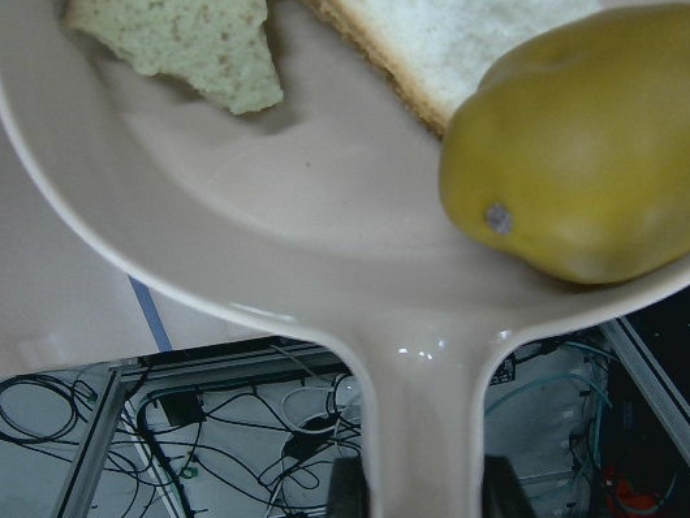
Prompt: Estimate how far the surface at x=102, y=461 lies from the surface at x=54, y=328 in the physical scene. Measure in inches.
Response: 33.9 in

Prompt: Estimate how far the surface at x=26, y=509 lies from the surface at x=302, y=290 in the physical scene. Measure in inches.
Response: 75.9 in

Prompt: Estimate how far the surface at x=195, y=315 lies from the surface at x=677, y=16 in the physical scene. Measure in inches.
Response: 15.4 in

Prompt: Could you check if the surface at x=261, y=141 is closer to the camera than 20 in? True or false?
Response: true

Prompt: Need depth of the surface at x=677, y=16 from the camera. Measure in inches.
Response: 5.0 in

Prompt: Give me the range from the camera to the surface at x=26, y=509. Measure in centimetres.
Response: 172.6 cm

